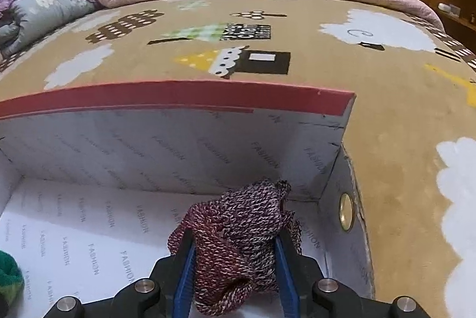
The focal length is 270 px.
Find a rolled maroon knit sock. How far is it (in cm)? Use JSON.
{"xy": [238, 240], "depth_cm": 10.7}
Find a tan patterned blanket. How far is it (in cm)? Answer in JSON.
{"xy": [411, 119], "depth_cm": 23.9}
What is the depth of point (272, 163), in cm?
14.0
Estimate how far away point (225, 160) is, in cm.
14.5
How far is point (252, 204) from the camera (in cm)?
11.3
